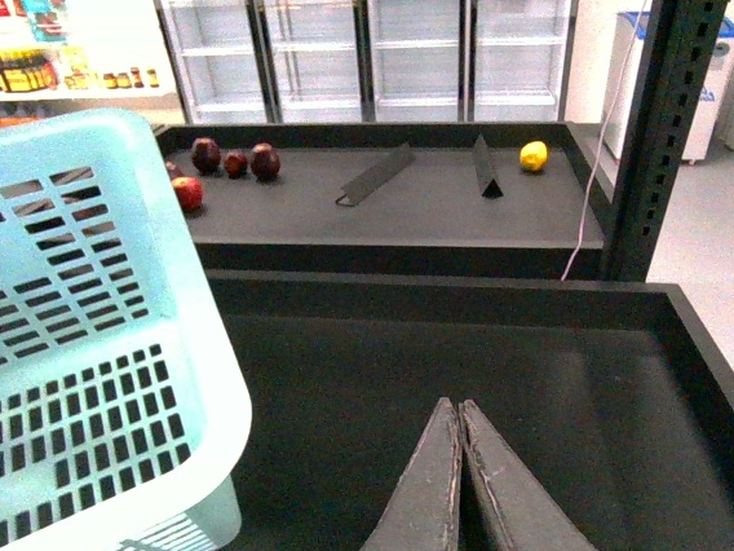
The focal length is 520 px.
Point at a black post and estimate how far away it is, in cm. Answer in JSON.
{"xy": [688, 12], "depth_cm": 55.3}
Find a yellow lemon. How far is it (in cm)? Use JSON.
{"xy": [535, 153], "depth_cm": 125.1}
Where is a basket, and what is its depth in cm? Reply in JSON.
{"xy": [124, 400], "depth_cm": 40.5}
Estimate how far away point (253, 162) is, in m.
1.267
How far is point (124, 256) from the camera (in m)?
0.403
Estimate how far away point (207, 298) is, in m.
0.242
